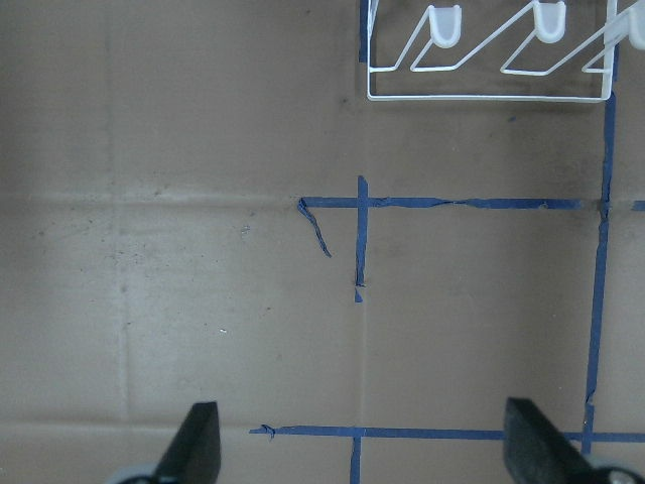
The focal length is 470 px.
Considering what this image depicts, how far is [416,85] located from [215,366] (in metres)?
0.348

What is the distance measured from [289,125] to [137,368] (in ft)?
0.974

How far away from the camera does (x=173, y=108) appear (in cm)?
46.3

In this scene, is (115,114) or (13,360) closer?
(115,114)

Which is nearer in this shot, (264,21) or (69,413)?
(264,21)

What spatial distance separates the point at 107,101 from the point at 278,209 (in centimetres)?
20.0

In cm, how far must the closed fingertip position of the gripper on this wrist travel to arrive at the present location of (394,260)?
31.8

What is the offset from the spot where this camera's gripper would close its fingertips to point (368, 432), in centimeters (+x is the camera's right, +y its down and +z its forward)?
(3.4, 14.1, 32.9)

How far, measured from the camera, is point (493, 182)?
1.509 feet

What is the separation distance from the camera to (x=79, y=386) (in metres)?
0.496

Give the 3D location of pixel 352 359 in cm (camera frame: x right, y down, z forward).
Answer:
(2.8, 12.1, 48.2)

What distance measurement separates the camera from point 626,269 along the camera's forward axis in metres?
0.464

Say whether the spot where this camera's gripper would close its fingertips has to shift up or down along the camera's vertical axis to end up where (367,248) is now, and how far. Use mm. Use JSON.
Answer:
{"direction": "up", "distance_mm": 51}

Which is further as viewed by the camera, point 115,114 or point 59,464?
point 59,464

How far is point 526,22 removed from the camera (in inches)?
17.44

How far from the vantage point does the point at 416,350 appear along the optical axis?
0.479 meters

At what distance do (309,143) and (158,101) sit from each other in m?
0.155

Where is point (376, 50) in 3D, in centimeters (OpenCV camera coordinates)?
(5.0, -18.3, 45.0)

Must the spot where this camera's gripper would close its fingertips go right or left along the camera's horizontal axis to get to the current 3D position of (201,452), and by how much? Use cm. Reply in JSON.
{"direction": "left", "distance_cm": 4.5}

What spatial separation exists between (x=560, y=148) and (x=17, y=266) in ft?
1.840

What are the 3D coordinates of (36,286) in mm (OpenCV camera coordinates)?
(-299, 47, 486)

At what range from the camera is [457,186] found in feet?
1.513

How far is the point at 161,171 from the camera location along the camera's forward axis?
469 mm

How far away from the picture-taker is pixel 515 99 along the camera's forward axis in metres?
0.450

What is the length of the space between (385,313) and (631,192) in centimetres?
26.8
